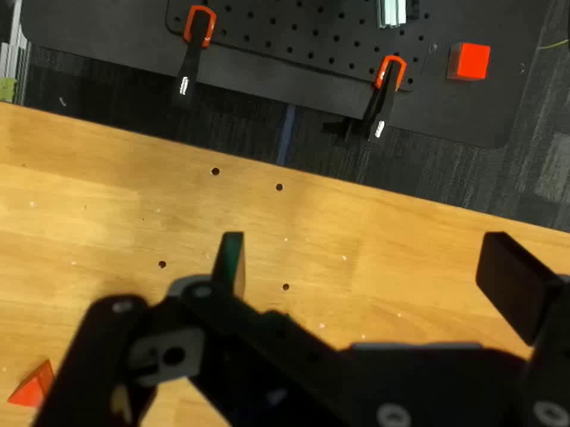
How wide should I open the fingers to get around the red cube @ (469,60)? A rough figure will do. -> 2 in.
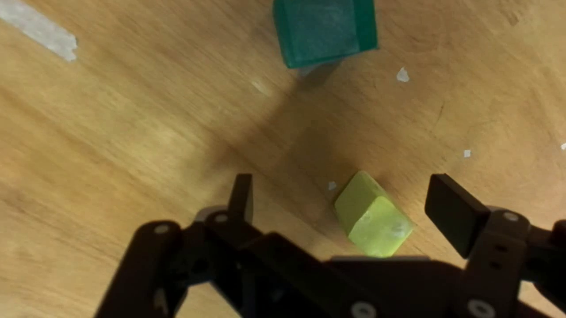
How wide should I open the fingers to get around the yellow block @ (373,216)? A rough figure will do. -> 1 in.
